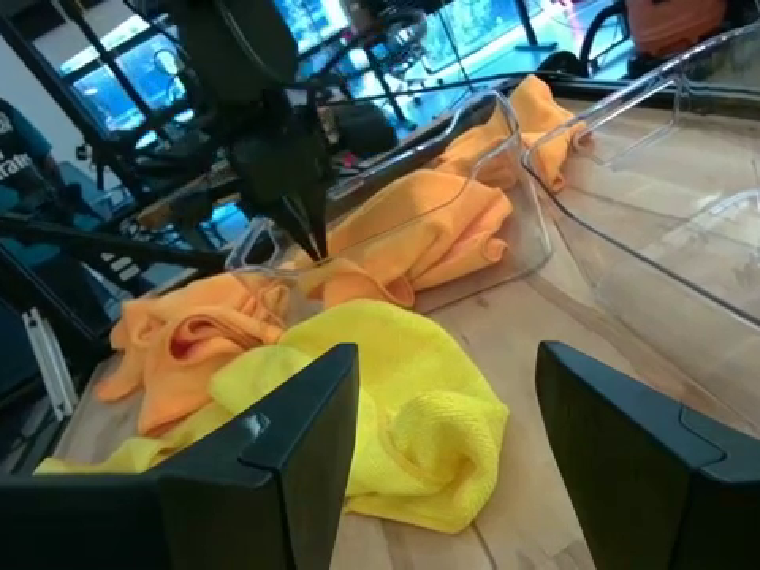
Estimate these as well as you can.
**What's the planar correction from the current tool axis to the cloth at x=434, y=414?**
left: 0.1cm; down: 9.8cm

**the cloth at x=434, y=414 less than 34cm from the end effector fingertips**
yes

